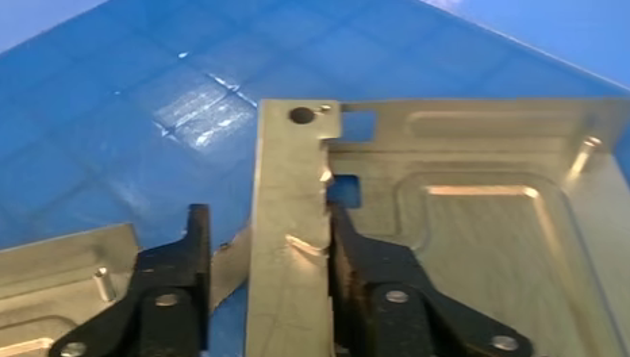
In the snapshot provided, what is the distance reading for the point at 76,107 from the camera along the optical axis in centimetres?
30.6

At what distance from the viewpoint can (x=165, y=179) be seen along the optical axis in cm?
26.9

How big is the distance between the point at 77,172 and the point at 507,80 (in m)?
0.223

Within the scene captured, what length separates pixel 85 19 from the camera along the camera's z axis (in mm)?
366

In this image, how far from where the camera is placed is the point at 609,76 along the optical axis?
32.4cm

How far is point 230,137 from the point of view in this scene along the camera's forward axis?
0.954ft

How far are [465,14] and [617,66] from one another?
0.085m

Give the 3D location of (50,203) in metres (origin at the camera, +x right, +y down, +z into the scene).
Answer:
(-0.123, 0.011, 0.258)

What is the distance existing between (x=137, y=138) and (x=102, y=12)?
0.129 metres

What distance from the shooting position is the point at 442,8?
14.56 inches

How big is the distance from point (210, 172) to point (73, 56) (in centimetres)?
13.5

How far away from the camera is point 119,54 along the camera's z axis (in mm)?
340

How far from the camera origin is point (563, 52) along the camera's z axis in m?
0.332

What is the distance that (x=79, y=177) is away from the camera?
0.270m

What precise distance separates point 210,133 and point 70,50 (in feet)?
0.397

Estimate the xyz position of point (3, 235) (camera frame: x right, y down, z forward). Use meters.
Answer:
(-0.139, 0.025, 0.245)

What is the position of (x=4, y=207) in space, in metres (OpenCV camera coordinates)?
(-0.145, 0.013, 0.256)

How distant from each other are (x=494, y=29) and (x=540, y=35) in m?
0.026
